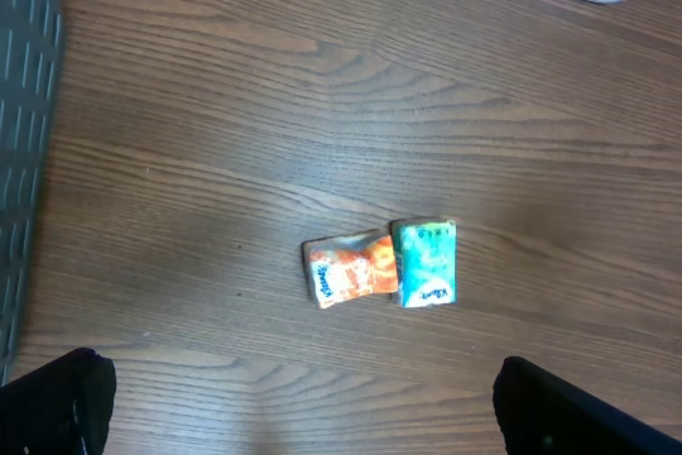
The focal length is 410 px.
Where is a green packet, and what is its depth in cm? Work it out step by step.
Pixel: (422, 235)
Opposite edges: (423, 218), (427, 304)
Size in pixels = √((427 - 423)² + (304 - 218)²) = 86 px
Physical size ≈ 7.5 cm
Distance from the camera = focal length × physical size / size in pixels = 410 × 7.5 / 86 = 35.8 cm
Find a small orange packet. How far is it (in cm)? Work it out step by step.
Pixel: (350, 260)
Opposite edges: (307, 276), (394, 260)
Size in pixels = √((394 - 307)² + (276 - 260)²) = 88 px
Physical size ≈ 7.5 cm
Distance from the camera = focal length × physical size / size in pixels = 410 × 7.5 / 88 = 34.9 cm
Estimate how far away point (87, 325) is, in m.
0.347
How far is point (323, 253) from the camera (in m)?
0.344
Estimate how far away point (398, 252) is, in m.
0.355
